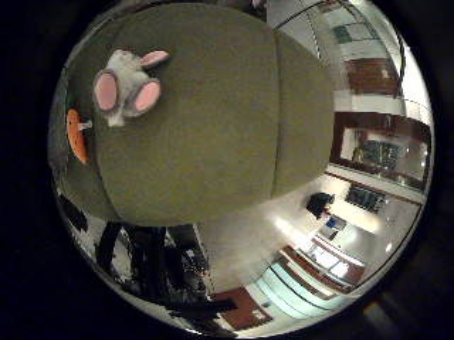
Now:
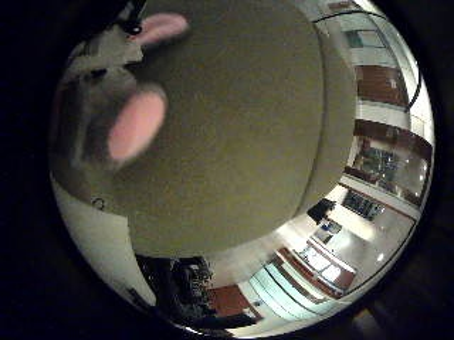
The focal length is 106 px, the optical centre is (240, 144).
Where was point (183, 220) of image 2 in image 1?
[172, 175]
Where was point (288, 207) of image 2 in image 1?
[259, 180]
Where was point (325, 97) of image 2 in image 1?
[281, 88]
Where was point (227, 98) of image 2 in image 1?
[196, 98]
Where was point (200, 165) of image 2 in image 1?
[183, 134]
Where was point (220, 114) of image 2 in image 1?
[192, 106]
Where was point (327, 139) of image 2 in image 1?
[289, 122]
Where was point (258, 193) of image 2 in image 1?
[224, 158]
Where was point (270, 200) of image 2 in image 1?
[236, 167]
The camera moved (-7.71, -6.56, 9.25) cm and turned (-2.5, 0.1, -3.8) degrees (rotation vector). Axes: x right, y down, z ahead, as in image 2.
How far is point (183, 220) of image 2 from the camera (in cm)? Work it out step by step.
Match in image 1: (172, 175)
Lens distortion: too large to triangulate
Depth by eye ≈ 12.9 cm
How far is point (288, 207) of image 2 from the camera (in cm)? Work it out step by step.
Match in image 1: (259, 180)
Lens distortion: too large to triangulate
Depth by eye ≈ 25.0 cm
